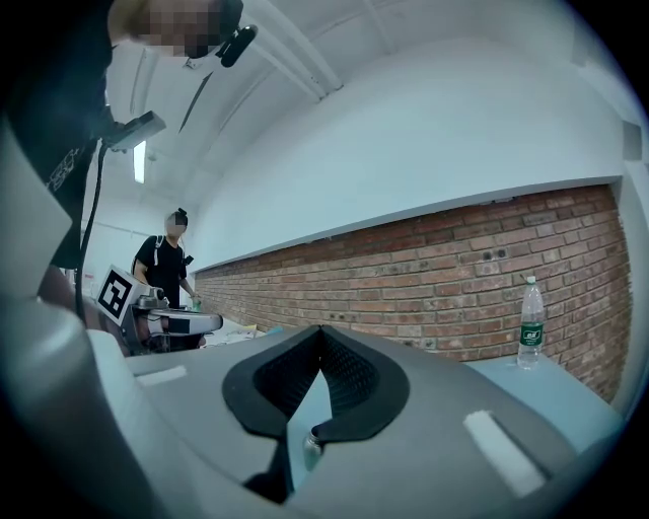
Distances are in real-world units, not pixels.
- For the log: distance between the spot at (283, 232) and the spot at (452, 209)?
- 36.1 in.
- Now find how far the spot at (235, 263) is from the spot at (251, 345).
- 69.5 in.
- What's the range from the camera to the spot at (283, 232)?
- 37.5 in.
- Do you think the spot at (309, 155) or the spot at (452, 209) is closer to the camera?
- The spot at (452, 209).
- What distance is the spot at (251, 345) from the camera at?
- 3.0 in.
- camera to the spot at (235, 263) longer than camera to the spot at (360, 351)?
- Yep.
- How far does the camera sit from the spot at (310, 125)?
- 40.0 in.
